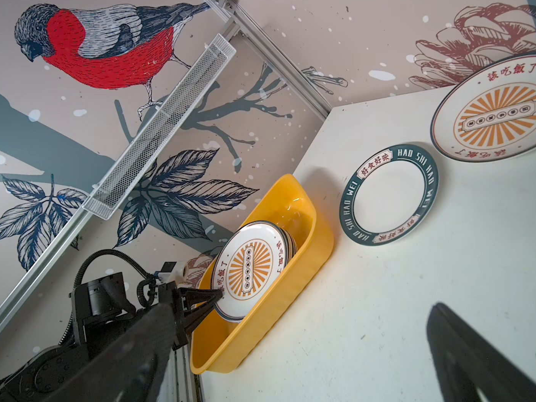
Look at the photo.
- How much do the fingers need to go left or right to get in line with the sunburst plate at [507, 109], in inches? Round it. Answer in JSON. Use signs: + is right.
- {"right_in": 11}
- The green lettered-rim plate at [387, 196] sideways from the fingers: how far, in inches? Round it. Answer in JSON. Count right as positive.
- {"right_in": 6}
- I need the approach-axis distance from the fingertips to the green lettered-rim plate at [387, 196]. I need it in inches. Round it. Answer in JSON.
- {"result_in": 12}
